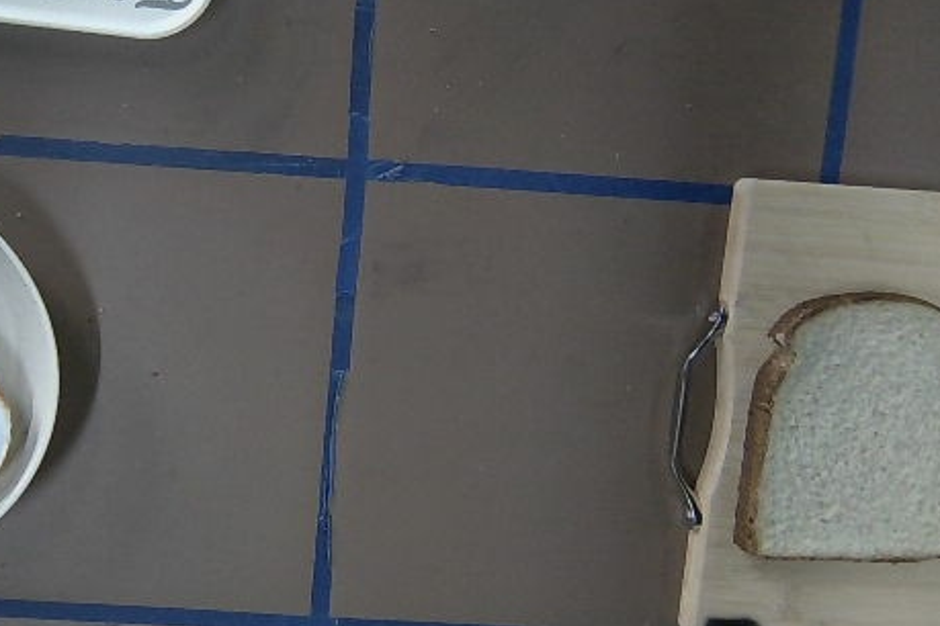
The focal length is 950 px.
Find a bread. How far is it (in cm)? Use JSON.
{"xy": [857, 424], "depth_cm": 46.9}
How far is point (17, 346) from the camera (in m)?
0.471
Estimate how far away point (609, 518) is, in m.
0.498
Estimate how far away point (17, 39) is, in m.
0.458
